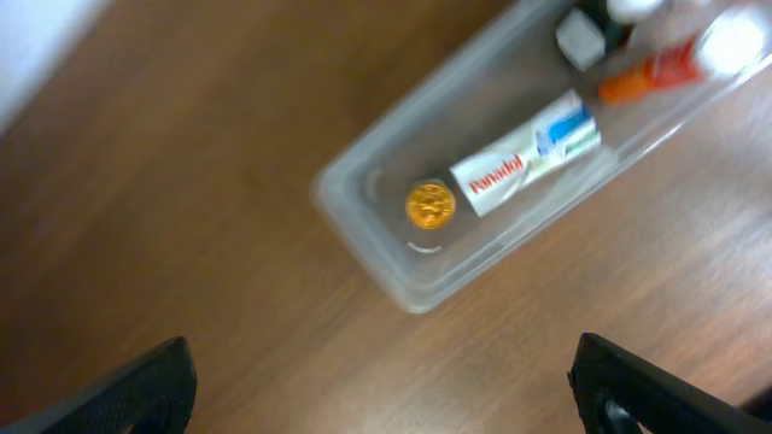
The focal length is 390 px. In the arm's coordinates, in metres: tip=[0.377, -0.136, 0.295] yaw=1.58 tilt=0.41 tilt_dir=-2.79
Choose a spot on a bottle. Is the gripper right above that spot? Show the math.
Bottle: pixel (596, 29)
Where the gripper would land: (429, 230)
Gap right in the image ≈ 0.130 m
Gap up in the image ≈ 0.166 m
Image right, in the arm's axes = (cos(yaw), sin(yaw)) = (cos(1.58), sin(1.58)) = (-0.009, 1.000)
Image up, in the arm's axes = (-sin(yaw), cos(yaw)) = (-1.000, -0.009)
Move = gap right × image right + gap up × image up = 0.130 × (-0.009, 1.000) + 0.166 × (-1.000, -0.009) = (-0.167, 0.129) m
New position = tip + move = (0.377, -0.136) + (-0.167, 0.129) = (0.210, -0.007) m
Length of the move = √((-0.167)² + 0.129²) = 0.211 m
Lined up (within 0.02 m)? 0.211 ≥ 0.02, so no
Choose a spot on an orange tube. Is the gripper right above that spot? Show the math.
Orange tube: pixel (671, 70)
Where the gripper would land: (429, 230)
Gap right in the image ≈ 0.163 m
Gap up in the image ≈ 0.122 m
Image right, in the arm's axes = (cos(yaw), sin(yaw)) = (cos(1.58), sin(1.58)) = (-0.009, 1.000)
Image up, in the arm's axes = (-sin(yaw), cos(yaw)) = (-1.000, -0.009)
Move = gap right × image right + gap up × image up = 0.163 × (-0.009, 1.000) + 0.122 × (-1.000, -0.009) = (-0.123, 0.162) m
New position = tip + move = (0.377, -0.136) + (-0.123, 0.162) = (0.254, 0.026) m
Length of the move = √((-0.123)² + 0.162²) = 0.203 m
Lined up (within 0.02 m)? 0.203 ≥ 0.02, so no
